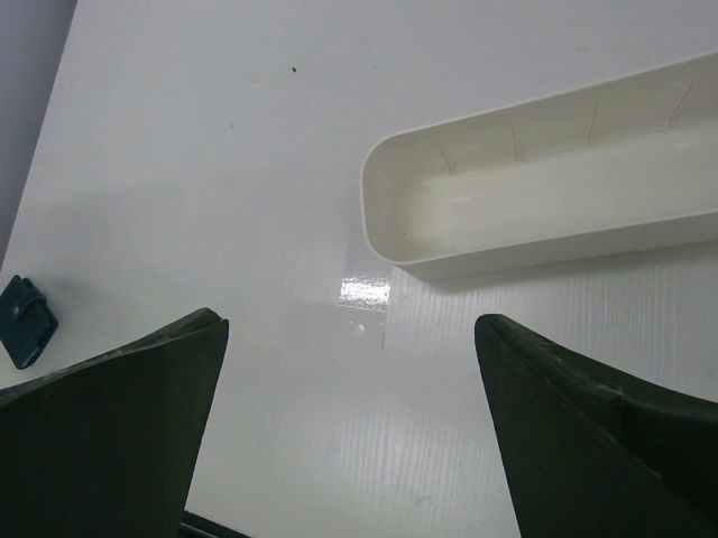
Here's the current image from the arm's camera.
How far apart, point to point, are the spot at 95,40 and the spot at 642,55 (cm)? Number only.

67.9

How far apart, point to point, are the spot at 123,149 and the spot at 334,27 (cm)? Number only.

30.1

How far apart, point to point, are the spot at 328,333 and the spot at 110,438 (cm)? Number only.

32.1

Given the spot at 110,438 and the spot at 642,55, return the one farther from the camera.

spot at 642,55

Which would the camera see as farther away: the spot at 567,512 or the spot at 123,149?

spot at 123,149

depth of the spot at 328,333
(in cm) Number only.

40.0

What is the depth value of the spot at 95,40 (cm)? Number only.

61.7

